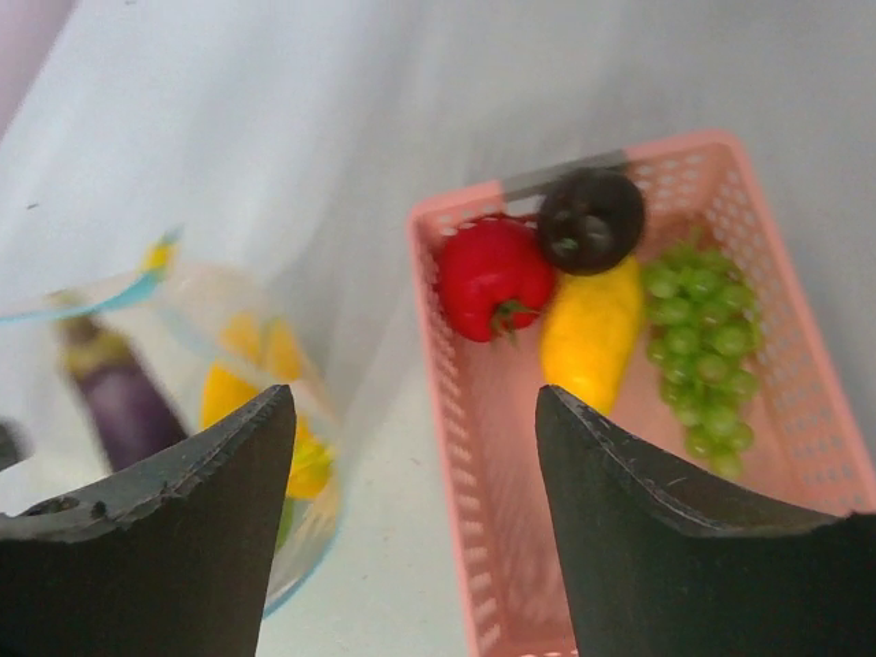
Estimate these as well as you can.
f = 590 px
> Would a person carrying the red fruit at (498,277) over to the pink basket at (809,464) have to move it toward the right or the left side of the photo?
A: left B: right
B: right
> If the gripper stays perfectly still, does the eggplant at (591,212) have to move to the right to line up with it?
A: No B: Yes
A: No
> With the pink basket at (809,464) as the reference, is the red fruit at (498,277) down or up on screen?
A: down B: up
B: up
